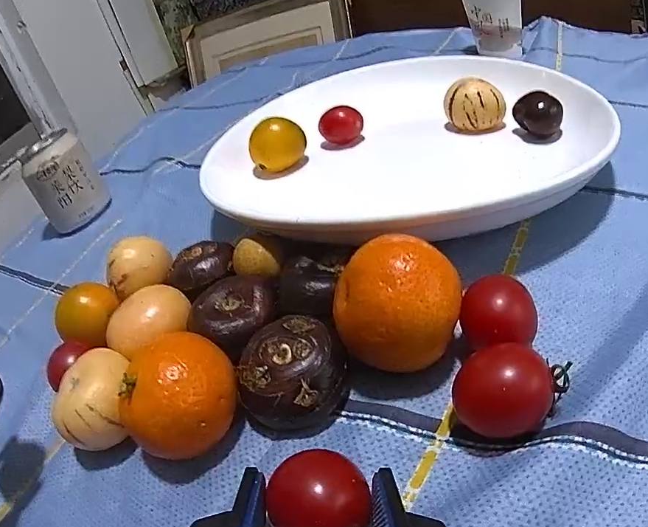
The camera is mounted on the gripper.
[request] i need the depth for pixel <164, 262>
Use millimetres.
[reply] Looking through the camera, pixel <164, 262> is about 234 millimetres away.
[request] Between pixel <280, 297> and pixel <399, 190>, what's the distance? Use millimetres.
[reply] distance from pixel <280, 297> to pixel <399, 190> is roughly 99 millimetres
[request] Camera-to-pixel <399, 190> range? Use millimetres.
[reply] From where the picture was taken, pixel <399, 190> is about 247 millimetres away.
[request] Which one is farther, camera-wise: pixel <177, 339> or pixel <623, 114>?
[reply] Of pixel <177, 339> and pixel <623, 114>, the one sitting further away is pixel <623, 114>.
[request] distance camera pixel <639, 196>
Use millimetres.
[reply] The distance from the camera to pixel <639, 196> is 209 millimetres.
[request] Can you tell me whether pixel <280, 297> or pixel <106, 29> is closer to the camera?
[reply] Of pixel <106, 29> and pixel <280, 297>, the one nearer the lens is pixel <280, 297>.
